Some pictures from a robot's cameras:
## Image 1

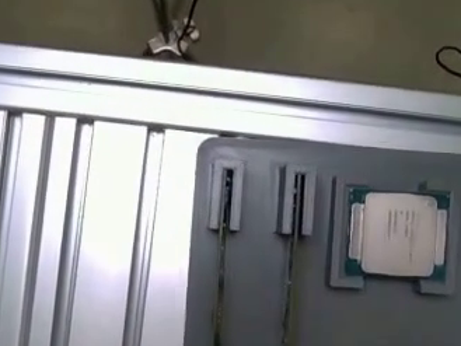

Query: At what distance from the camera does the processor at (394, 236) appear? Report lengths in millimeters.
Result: 284 mm
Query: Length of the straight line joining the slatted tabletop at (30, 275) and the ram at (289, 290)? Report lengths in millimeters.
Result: 141 mm
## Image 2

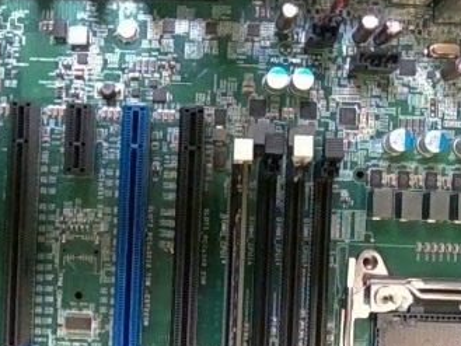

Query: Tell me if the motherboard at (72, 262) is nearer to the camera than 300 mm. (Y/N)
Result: Y
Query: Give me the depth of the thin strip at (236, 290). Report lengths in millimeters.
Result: 199 mm
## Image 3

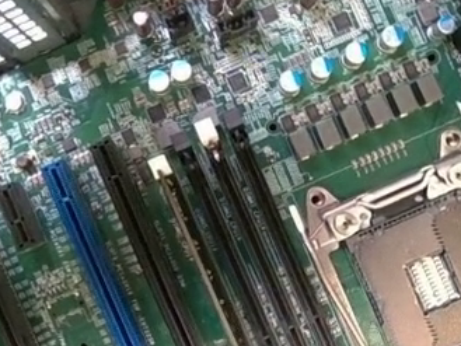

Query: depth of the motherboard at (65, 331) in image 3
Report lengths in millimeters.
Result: 209 mm
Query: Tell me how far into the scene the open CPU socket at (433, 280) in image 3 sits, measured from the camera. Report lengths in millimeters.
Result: 212 mm
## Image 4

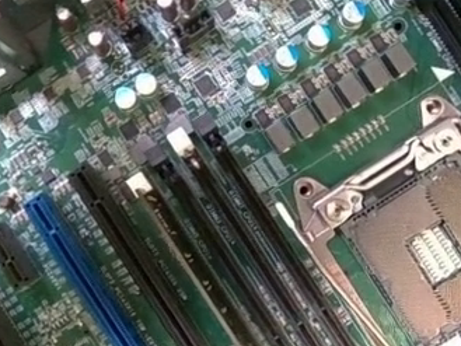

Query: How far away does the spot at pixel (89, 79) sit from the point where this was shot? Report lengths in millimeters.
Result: 213 mm
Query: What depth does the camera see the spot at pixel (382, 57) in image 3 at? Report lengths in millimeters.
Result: 219 mm
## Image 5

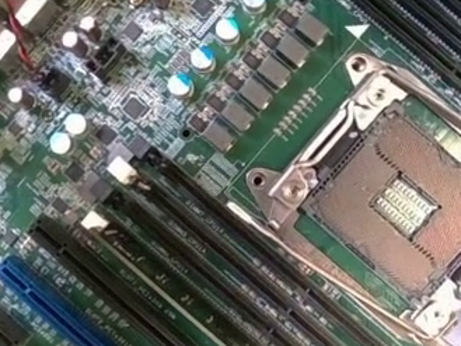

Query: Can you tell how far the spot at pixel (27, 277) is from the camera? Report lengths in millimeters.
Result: 198 mm
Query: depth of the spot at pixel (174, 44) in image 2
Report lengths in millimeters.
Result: 209 mm
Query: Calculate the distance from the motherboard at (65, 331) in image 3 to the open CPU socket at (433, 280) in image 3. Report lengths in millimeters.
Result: 144 mm
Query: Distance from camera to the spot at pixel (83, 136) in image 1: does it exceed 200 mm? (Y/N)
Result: Y
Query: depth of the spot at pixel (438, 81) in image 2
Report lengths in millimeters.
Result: 213 mm
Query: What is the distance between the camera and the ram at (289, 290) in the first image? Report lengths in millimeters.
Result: 290 mm
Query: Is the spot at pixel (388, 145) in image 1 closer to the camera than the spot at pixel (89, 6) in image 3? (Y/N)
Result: N
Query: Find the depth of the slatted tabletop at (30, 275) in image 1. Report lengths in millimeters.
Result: 292 mm
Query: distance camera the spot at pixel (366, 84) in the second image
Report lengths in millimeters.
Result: 212 mm
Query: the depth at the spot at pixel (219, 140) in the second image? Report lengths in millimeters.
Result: 205 mm
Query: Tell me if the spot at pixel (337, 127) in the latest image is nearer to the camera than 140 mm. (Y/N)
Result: N
